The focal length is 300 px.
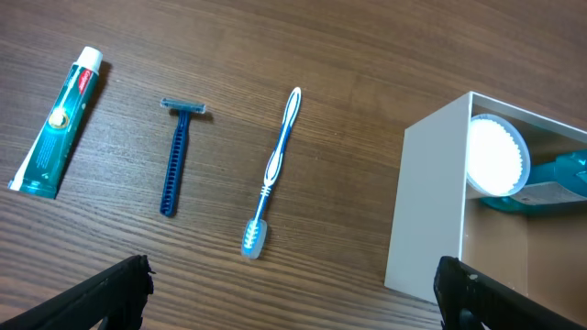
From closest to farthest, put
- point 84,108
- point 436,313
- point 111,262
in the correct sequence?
point 111,262, point 84,108, point 436,313

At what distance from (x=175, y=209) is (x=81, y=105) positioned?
0.425ft

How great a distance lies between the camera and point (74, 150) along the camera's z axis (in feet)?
0.907

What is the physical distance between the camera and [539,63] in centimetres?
43.8

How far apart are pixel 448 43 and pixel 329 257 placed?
33.3 cm

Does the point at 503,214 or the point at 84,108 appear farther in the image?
the point at 503,214

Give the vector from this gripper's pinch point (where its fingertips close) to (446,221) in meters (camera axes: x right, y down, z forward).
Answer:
(0.126, 0.012, 0.148)

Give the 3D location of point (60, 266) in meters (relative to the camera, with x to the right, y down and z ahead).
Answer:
(-0.202, 0.087, 0.254)

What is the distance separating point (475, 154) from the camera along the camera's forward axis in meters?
0.276

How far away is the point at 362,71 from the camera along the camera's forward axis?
1.199 feet

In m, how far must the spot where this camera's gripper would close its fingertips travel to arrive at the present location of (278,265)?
0.209

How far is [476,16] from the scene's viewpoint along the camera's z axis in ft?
1.415

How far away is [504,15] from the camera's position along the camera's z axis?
1.459ft

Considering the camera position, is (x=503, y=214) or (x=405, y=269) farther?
(x=503, y=214)

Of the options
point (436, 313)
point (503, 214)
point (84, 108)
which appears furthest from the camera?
point (503, 214)

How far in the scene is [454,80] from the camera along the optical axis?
0.395m

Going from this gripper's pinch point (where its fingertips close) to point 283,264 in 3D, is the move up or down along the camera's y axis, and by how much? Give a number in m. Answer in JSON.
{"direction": "down", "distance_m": 0.064}

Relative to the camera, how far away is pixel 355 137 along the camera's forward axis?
34.3cm

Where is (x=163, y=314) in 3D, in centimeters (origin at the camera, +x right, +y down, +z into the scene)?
(-11.6, 13.3, 26.3)

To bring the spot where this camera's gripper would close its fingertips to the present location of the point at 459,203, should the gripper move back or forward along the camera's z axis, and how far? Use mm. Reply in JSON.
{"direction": "forward", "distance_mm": 140}

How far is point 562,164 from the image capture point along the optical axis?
0.275 m

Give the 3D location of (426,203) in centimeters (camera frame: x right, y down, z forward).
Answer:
(12.4, 3.5, 27.8)

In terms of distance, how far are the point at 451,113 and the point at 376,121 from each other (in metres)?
0.091

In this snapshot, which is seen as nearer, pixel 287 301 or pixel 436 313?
pixel 287 301

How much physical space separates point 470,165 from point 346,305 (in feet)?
0.593

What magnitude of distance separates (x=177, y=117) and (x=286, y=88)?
0.122 metres

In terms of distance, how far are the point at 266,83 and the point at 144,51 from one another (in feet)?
0.434
